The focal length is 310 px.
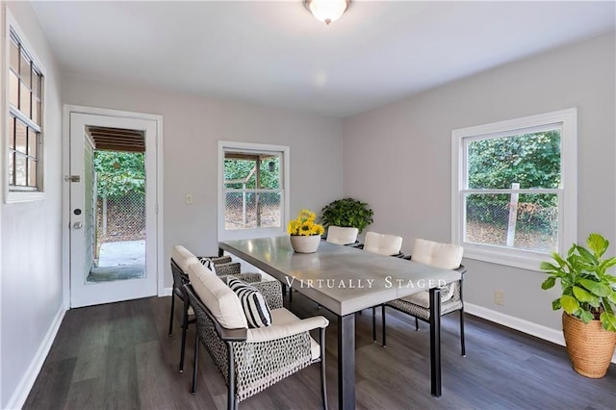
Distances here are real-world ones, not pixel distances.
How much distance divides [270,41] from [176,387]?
259cm

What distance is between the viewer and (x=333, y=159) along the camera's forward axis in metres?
5.06

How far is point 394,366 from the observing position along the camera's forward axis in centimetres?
227

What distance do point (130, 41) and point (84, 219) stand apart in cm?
197

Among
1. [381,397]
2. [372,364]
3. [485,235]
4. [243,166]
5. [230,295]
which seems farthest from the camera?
[243,166]

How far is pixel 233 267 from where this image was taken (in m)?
2.75

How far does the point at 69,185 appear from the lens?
10.8 ft

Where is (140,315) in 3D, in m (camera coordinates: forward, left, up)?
(3.19, 1.71, -1.12)

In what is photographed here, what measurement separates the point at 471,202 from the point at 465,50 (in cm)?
153

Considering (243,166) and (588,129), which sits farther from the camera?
(243,166)

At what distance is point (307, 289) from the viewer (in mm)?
1743

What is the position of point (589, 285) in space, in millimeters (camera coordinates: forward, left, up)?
(2059, -1848, -527)

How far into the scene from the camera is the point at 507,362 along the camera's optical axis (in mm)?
2318

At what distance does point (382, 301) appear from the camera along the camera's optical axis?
64.7 inches

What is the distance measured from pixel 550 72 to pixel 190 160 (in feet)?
12.4

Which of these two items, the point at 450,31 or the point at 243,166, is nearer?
the point at 450,31

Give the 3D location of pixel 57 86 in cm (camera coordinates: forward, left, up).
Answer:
(296, 237, 112)

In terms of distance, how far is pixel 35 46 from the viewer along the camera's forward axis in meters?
2.16

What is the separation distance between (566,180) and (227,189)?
3604 millimetres

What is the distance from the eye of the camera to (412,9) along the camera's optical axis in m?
2.08

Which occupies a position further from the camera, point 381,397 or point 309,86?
point 309,86

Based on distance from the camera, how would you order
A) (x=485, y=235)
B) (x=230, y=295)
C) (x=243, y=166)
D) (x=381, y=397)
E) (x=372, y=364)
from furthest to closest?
(x=243, y=166) > (x=485, y=235) > (x=372, y=364) > (x=381, y=397) > (x=230, y=295)

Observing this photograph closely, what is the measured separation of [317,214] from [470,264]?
228 cm
